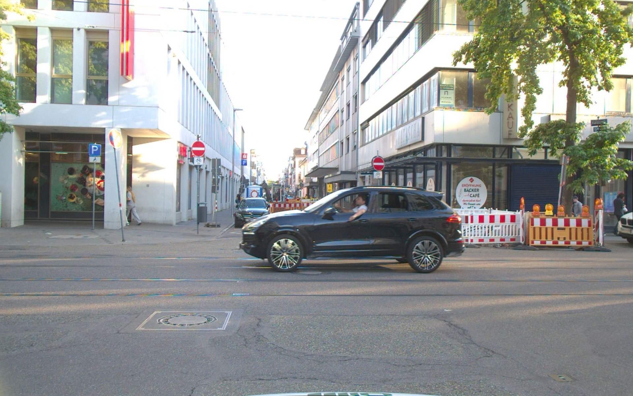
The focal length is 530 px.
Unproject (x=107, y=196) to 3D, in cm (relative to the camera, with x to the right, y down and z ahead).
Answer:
(-839, 6, 2088)

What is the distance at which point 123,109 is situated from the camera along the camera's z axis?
20.9 meters

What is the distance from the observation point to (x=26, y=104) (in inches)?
811

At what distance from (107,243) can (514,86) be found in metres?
14.3

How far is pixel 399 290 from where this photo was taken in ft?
28.9

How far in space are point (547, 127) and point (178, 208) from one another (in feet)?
60.0

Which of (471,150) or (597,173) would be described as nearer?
(597,173)

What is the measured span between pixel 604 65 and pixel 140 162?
19371 mm

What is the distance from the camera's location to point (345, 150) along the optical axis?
49825 mm

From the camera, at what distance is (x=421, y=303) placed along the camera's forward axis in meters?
7.78

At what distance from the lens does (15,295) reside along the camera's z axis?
7.87 metres

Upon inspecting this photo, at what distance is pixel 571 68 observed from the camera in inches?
735

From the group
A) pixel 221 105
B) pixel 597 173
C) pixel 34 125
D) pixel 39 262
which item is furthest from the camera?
pixel 221 105

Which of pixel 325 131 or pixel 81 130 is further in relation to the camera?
pixel 325 131

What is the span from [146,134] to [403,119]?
13.4 meters

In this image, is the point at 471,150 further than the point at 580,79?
Yes

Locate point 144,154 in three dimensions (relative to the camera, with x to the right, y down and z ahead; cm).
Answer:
(-813, -174, 2441)

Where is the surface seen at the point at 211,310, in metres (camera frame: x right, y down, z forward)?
(-1.46, 1.45, 7.05)

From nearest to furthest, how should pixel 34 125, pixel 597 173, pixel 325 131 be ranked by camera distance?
pixel 597 173 < pixel 34 125 < pixel 325 131

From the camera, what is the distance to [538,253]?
1518cm

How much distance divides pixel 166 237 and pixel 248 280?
10125mm

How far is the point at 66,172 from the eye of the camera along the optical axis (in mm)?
24261

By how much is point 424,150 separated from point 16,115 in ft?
54.3
